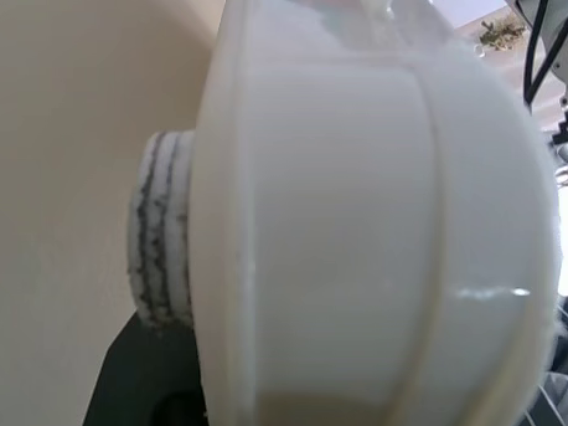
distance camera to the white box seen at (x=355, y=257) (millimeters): 61
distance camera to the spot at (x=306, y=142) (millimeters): 62
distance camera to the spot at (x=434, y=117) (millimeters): 65
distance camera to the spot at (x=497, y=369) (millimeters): 63
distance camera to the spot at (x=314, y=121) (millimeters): 63
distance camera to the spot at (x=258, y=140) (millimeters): 61
